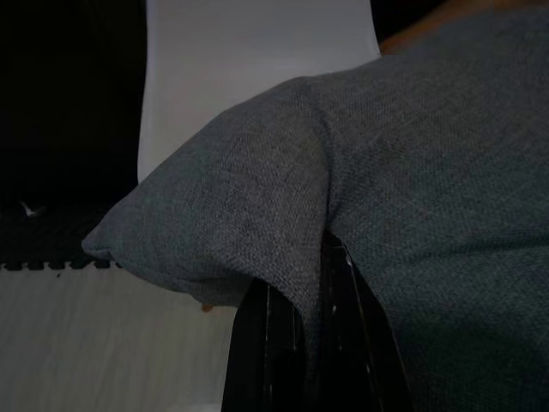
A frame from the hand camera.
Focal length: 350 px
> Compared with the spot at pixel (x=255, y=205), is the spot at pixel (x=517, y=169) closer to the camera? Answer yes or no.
No
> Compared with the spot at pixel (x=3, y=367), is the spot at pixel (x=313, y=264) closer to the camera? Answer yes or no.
Yes
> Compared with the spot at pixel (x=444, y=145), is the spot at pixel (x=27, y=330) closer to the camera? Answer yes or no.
No
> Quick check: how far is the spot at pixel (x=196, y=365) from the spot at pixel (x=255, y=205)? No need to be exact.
80 centimetres
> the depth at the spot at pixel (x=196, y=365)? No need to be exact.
77 centimetres
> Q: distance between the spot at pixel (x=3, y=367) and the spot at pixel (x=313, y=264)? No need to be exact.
101 centimetres
